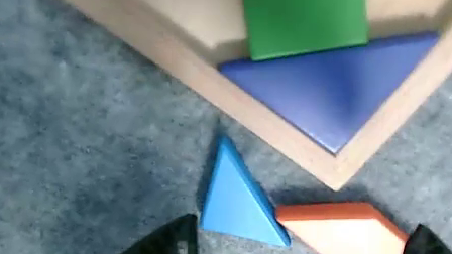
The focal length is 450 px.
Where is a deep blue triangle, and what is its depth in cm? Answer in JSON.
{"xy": [326, 93], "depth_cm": 14.2}
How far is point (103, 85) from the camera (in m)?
0.152
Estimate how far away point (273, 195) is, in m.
0.168
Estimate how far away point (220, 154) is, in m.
0.152
